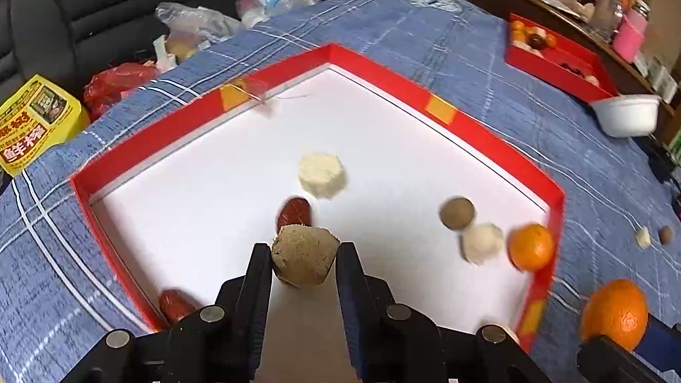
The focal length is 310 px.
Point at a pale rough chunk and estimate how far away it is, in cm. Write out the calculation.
Pixel: (302, 250)
Edges: (293, 285), (311, 227)
Size in pixels = sqrt((311 - 293)^2 + (285 - 227)^2) = 61 px
Physical size ≈ 2.4 cm
Depth = focal length * physical size / size in pixels = 310 * 2.4 / 61 = 12.2 cm
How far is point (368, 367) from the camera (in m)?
0.064
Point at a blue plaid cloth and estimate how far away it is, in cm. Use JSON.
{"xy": [50, 296], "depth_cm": 12.8}
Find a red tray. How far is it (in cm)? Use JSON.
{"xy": [543, 66], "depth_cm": 36.2}
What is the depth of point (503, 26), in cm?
48.9
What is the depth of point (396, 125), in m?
0.254
